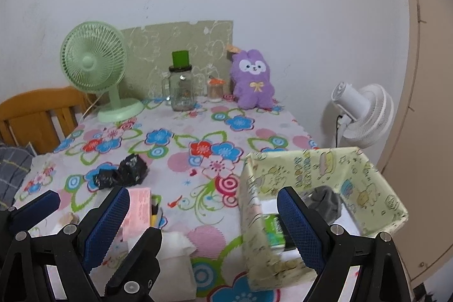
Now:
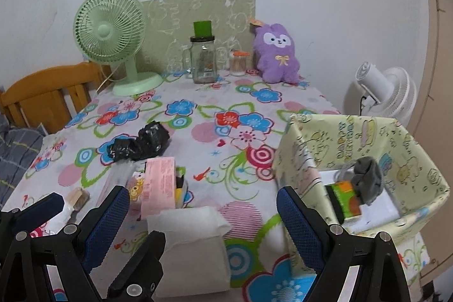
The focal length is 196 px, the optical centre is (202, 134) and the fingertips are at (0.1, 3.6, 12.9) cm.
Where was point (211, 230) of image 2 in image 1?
[179, 250]
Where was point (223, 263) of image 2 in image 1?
[188, 277]
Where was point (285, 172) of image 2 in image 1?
[243, 203]
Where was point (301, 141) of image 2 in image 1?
[251, 180]
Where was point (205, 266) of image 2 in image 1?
[174, 280]
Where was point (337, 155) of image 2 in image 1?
[296, 184]
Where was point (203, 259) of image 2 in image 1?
[172, 274]
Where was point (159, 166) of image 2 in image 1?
[137, 196]
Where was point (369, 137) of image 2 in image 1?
[328, 167]
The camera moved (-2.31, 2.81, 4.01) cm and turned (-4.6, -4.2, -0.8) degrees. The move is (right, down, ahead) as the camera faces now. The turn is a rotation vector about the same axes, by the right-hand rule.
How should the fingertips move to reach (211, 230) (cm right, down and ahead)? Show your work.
Match in image 1: (179, 250)
Lens distortion: too large to triangulate
Estimated depth ~ 16.9 cm
Right of the camera ~ 0.8 cm
Down from the camera ~ 9.0 cm
From the fingertips = (right, down, depth) - fingertips = (0.8, 9.0, 16.9) - (0.1, 3.6, 12.9) = (0.7, 5.4, 4.0) cm
Would closing now pinch that exact spot? no
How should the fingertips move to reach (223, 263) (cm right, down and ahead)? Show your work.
Match in image 1: (188, 277)
Lens distortion: too large to triangulate
Estimated depth ~ 15.3 cm
Right of the camera ~ 1.9 cm
Down from the camera ~ 11.9 cm
From the fingertips = (right, down, depth) - fingertips = (1.9, 11.9, 15.3) - (0.1, 3.6, 12.9) = (1.8, 8.3, 2.4) cm
Would closing now pinch that exact spot? no
